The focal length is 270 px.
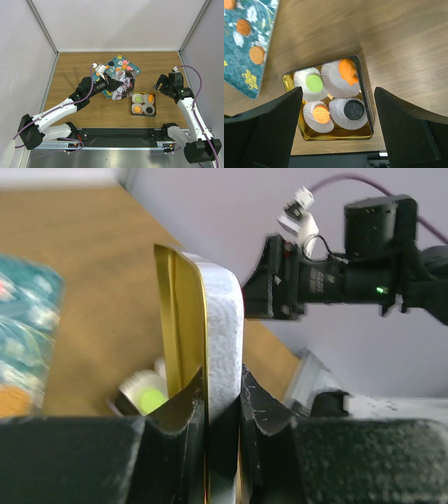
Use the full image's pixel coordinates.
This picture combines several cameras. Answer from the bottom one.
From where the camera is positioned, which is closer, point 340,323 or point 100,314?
point 100,314

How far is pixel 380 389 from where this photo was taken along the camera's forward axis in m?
0.738

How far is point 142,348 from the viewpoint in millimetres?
482

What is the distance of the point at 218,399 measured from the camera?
96 millimetres

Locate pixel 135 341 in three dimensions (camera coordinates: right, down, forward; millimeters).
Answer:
(-160, 13, 481)

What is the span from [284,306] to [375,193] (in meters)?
0.383

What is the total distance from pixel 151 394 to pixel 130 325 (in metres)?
0.143

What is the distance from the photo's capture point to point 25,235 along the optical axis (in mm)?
468

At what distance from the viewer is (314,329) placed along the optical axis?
73.3 cm

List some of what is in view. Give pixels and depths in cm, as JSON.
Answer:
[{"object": "lid", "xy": [222, 322], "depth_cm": 9.2}]

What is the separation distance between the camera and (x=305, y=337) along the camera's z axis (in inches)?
29.63

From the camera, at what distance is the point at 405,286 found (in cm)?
28.4

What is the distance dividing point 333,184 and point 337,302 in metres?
0.352

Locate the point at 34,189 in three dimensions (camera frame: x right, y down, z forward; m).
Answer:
(-0.380, -0.285, 0.538)

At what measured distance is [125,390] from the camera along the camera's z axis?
1.309 feet

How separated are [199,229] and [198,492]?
0.739 metres

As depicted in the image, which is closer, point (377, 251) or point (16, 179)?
point (377, 251)

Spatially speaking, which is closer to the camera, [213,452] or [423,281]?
[213,452]
